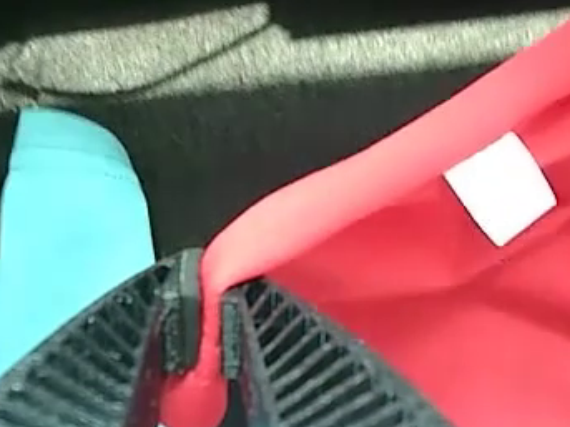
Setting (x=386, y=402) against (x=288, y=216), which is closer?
(x=386, y=402)

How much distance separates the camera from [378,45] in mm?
249

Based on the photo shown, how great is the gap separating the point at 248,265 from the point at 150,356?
0.029 metres

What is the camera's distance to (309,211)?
0.139m

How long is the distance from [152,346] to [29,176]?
14.6 centimetres

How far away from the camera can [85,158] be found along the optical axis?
248 millimetres

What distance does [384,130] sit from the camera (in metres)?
0.247

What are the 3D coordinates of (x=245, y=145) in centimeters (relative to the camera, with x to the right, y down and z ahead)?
(-1.3, -2.3, 25.2)

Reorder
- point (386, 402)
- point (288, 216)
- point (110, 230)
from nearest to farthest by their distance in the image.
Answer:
point (386, 402) < point (288, 216) < point (110, 230)

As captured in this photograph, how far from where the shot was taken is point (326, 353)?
0.352 ft

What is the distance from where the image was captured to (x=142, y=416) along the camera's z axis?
0.104m

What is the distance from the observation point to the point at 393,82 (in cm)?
24.8

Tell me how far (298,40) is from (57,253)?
105 millimetres

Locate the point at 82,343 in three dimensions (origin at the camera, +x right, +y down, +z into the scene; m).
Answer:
(-0.028, 0.018, 0.107)

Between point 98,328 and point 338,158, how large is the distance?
0.489 feet

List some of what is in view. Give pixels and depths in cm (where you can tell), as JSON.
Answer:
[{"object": "white label", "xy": [501, 186]}, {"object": "light blue shirt", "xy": [77, 211], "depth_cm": 23.9}]

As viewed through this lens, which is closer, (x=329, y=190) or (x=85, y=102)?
(x=329, y=190)

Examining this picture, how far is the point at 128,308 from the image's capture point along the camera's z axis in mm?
119
